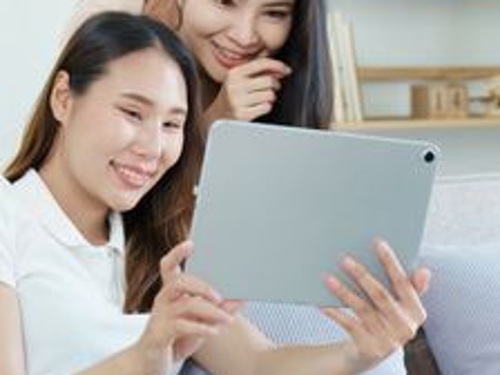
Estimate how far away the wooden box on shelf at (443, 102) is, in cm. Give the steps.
Endpoints: (410, 100), (468, 100)
Physical span ≈ 15.6 cm
Span in the image = 468 - 410 = 58 px
Focal length ≈ 1590 px
Distance from the camera = focal length * physical span / span in the image = 1590 * 15.6 / 58 = 427.7 cm
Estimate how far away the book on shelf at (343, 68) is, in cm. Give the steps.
Endpoints: (341, 12), (348, 126)
Physical span ≈ 29.1 cm
Span in the image = sqrt((348 - 341)^2 + (126 - 12)^2) = 114 px
Distance from the camera = focal length * physical span / span in the image = 1590 * 29.1 / 114 = 405.9 cm
